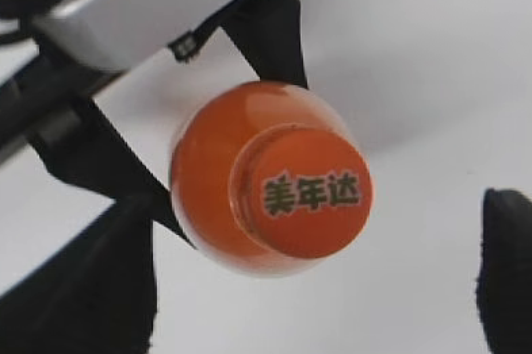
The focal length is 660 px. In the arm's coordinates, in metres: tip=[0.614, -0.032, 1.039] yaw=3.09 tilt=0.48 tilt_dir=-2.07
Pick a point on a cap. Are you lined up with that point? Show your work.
Cap: at (301, 192)
Going straight down, the gripper lands at: (293, 221)
Offset right in the picture ≈ 0.002 m
Offset up in the picture ≈ 0.006 m
Picture right, in the arm's axes = (cos(yaw), sin(yaw)) = (cos(3.09), sin(3.09)) = (-0.999, 0.052)
Picture up, in the arm's axes = (-sin(yaw), cos(yaw)) = (-0.052, -0.999)
Move = offset right × picture right + offset up × picture up = 0.002 × (-0.999, 0.052) + 0.006 × (-0.052, -0.999) = (-0.002, -0.006) m
New position = tip + move = (0.614, -0.032) + (-0.002, -0.006) = (0.612, -0.038) m
Length of the move = √((-0.002)² + (-0.006)²) = 0.006 m
Lined up (within 0.02 m)? 0.006 < 0.02, so yes
